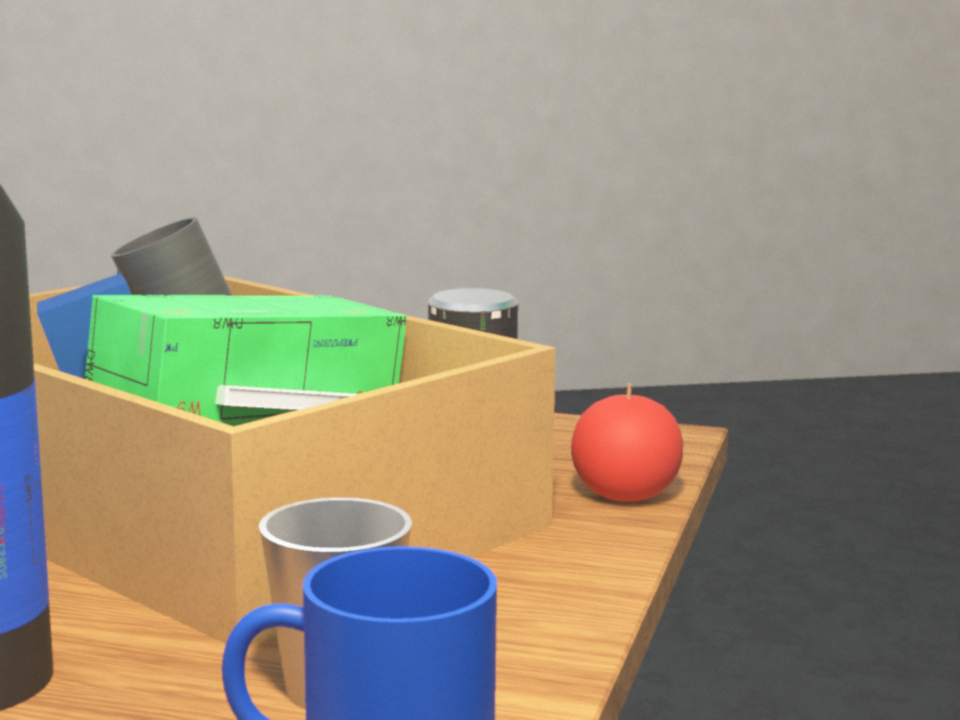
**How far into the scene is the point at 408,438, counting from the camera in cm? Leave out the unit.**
87.4

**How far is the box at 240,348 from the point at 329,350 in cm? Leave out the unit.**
7.3

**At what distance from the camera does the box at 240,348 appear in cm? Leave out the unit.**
91.8

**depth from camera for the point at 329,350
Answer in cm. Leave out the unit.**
97.3

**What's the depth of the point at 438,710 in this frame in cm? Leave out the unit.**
62.1

